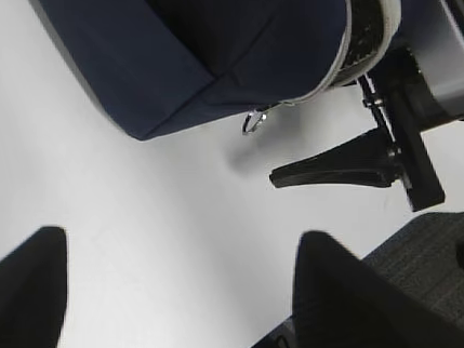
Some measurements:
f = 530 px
**gripper to the bag at [211, 11]: go left or go right?**
Right.

**How far forward until the jaws are level with the bag at [211, 11] in centimeters?**
13.2 centimeters.

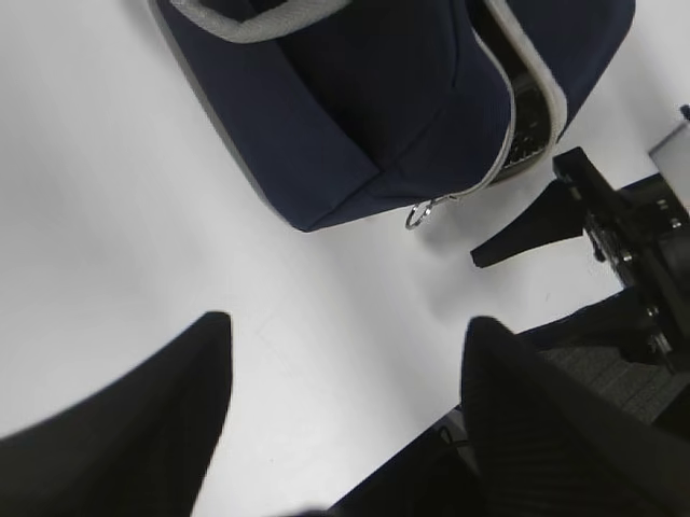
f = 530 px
**How far forward until the jaws are level with the lunch bag at [356, 109] in centimeters?**
14.6 centimeters.

